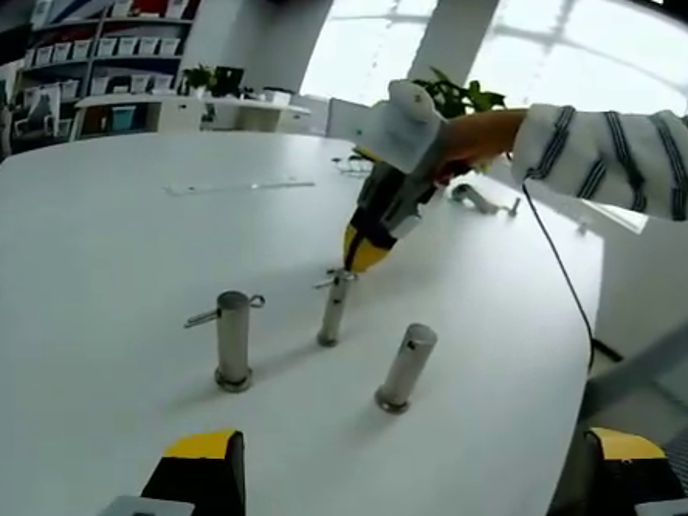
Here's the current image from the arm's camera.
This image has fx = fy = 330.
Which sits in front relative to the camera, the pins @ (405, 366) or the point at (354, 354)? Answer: the pins @ (405, 366)
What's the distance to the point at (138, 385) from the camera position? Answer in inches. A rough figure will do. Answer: roughly 7 inches
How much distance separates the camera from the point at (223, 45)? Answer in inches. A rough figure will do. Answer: roughly 172 inches
